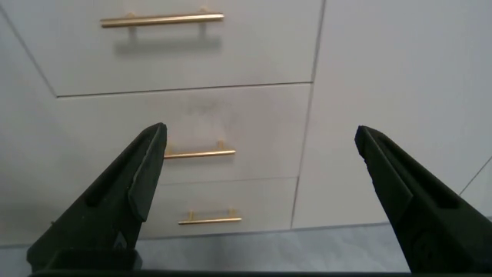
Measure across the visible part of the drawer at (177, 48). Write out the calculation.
Real span ≈ 37.5 cm
Opposite edges: (28, 48), (314, 48)
Span in the image = 314 - 28 = 286 px
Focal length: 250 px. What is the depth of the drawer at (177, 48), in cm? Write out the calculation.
Distance from the camera = focal length · real span / span in the image = 250 · 37.5 / 286 = 32.8 cm
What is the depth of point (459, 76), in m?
0.38
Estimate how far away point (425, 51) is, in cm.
34.7
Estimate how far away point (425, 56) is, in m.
0.35
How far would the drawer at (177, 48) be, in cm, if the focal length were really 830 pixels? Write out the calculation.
Distance from the camera = focal length · real span / span in the image = 830 · 37.5 / 286 = 108.8 cm
